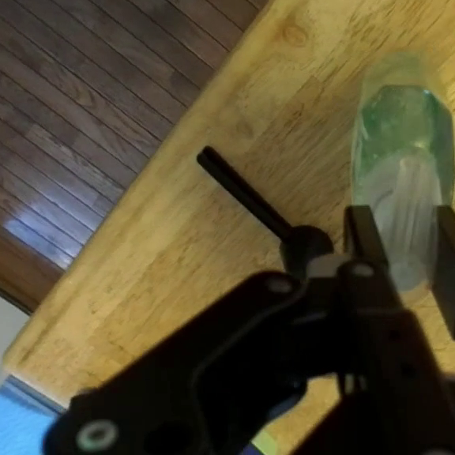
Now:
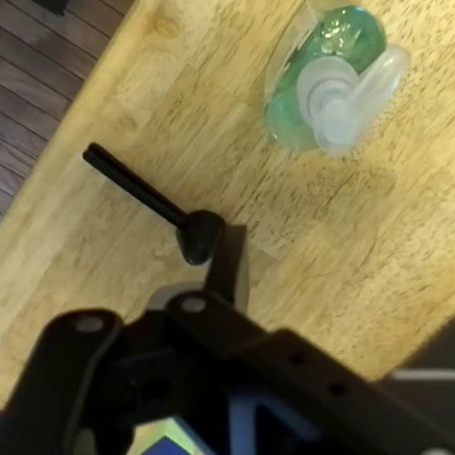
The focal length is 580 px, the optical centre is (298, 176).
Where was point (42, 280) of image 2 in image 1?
[145, 271]
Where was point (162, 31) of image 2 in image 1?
[290, 39]
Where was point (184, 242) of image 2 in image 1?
[287, 256]
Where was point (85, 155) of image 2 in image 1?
[199, 157]
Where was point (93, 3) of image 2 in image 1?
out of view
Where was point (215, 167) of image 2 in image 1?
[327, 184]
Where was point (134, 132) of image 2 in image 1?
[250, 139]
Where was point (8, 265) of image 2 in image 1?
[115, 253]
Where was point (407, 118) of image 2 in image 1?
out of view
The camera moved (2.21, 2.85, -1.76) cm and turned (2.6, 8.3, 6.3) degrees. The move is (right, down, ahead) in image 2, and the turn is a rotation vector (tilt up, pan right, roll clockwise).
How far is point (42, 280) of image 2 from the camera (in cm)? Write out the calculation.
In image 1: (145, 271)
Lens distortion: small
With the camera's turn undone = (145, 271) rotated by (-2.6, -8.3, -6.3) degrees = (63, 326)
Disparity in y = 326 - 280 = 46 px
Pixels from centre = 326 - 176 = 150 px
Depth = (focal length * move down - pixels from centre * move ahead) / disparity = (580 * 2.85 - 150 * (-1.76)) / 46 = (1653 - (-264)) / 46 = 1917 / 46 = 41.7 cm
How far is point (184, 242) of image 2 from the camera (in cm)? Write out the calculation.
In image 1: (287, 256)
Lens distortion: small
With the camera's turn undone = (287, 256) rotated by (-2.6, -8.3, -6.3) degrees = (212, 290)
Disparity in y = 290 - 242 = 48 px
Pixels from centre = 290 - 176 = 114 px
Depth = (focal length * move down - pixels from centre * move ahead) / disparity = (580 * 2.85 - 114 * (-1.76)) / 48 = (1653 - (-200.64)) / 48 = 1853.64 / 48 = 38.6 cm
